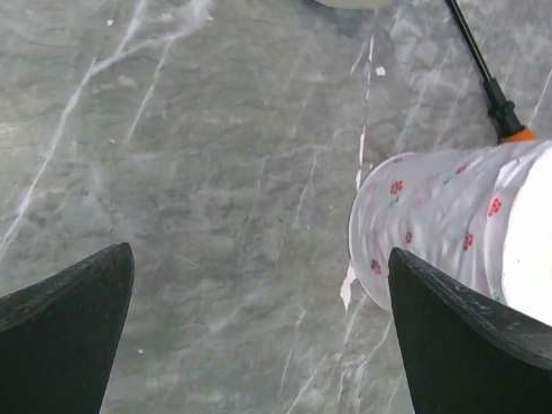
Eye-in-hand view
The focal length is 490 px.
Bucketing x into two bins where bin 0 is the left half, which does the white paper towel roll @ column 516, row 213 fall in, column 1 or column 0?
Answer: column 1
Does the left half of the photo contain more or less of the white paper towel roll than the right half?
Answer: less
